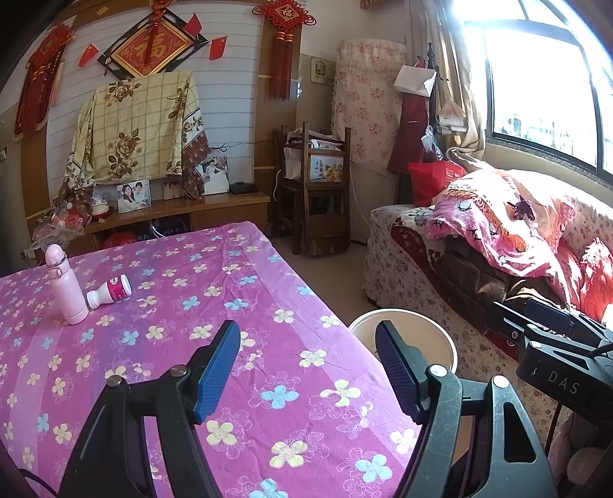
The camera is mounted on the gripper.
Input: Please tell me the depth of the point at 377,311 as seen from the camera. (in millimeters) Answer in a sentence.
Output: I'd say 555 millimeters.
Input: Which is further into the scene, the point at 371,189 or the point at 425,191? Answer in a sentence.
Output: My answer is the point at 371,189.
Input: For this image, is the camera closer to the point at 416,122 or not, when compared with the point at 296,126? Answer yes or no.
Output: yes
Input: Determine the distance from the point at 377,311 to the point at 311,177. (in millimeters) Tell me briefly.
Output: Looks like 1165 millimeters.
